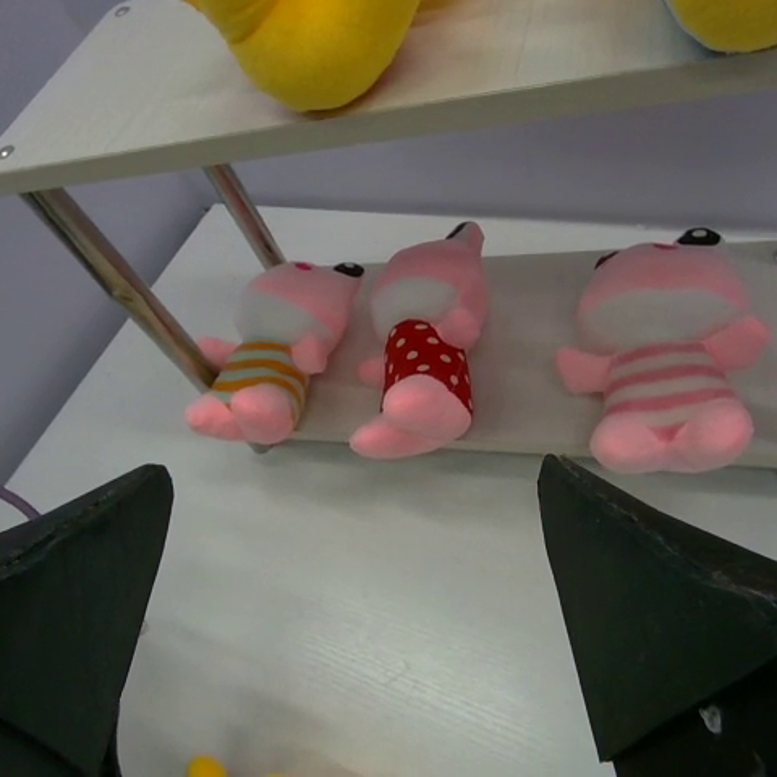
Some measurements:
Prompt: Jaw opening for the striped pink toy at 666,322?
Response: About 0.114 metres

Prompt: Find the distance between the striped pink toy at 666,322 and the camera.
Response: About 0.413 metres

